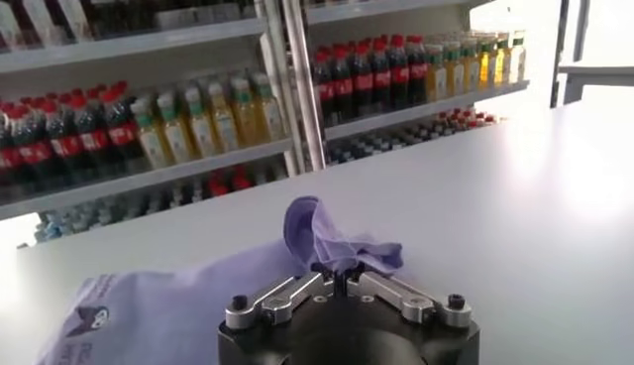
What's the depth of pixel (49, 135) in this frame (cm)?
87.1cm

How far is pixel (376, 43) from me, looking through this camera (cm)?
109.8cm

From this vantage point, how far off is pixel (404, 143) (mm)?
1258mm

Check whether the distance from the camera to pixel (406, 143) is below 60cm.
nope

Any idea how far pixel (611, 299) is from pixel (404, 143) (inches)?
41.8in

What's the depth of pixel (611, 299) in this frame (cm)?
23.4cm

